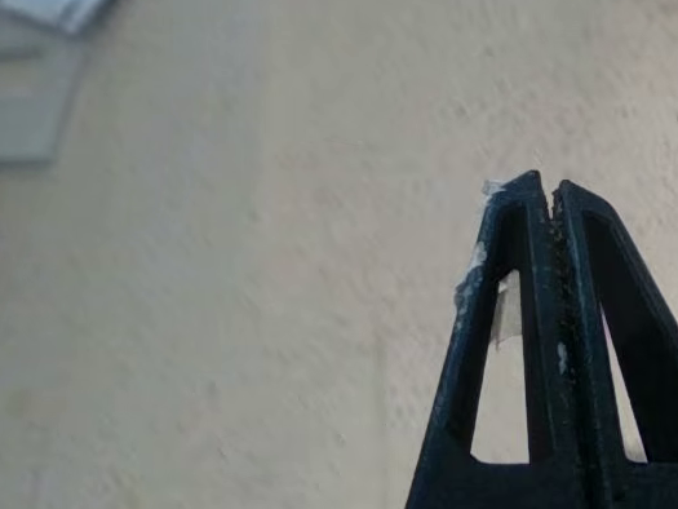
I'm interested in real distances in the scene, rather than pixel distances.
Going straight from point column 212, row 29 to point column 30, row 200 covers 145 millimetres.
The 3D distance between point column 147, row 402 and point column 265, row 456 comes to 75 millimetres.
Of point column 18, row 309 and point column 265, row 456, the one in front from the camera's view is point column 265, row 456.
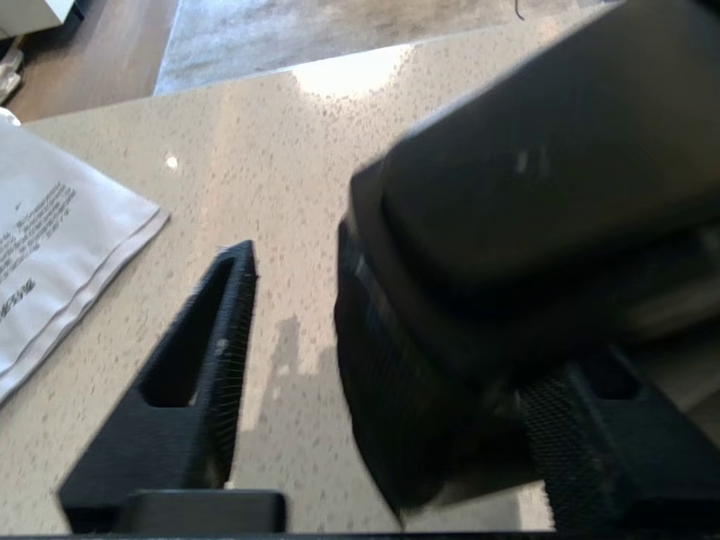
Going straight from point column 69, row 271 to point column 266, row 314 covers 146 millimetres.
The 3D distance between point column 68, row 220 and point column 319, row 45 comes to 1653 millimetres.
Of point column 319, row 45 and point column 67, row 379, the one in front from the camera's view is point column 67, row 379.
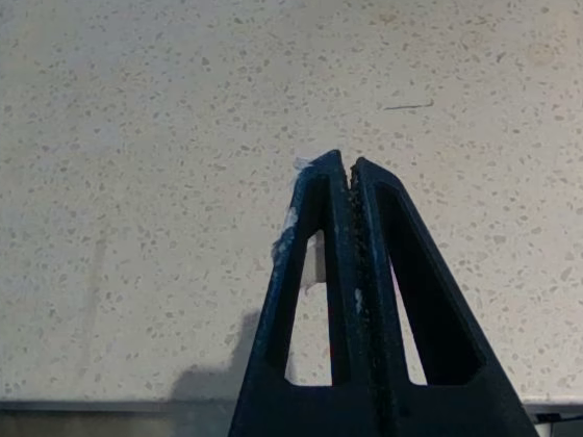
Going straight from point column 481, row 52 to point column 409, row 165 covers 81 millimetres.
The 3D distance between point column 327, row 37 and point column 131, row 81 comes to 114 millimetres.
